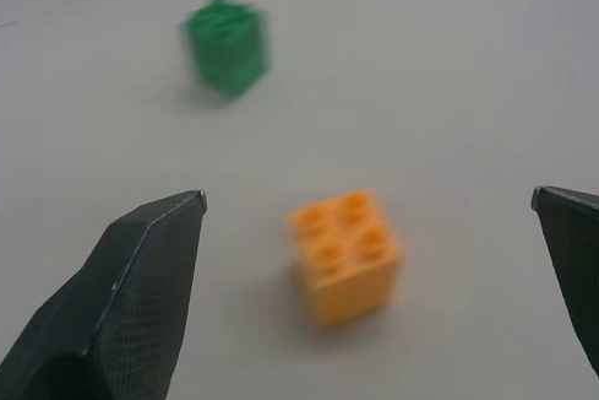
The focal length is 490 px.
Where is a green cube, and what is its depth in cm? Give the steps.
Position in the image: (226, 32)
Opposite edges: (193, 56), (264, 35)
Apparent size = sqrt((264 - 193)^2 + (56 - 35)^2) = 74 px
Actual size ≈ 3.6 cm
Distance = focal length * actual size / apparent size = 490 * 3.6 / 74 = 23.8 cm
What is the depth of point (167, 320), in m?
0.076
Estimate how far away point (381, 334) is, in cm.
16.0
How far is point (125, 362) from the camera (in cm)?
6.2
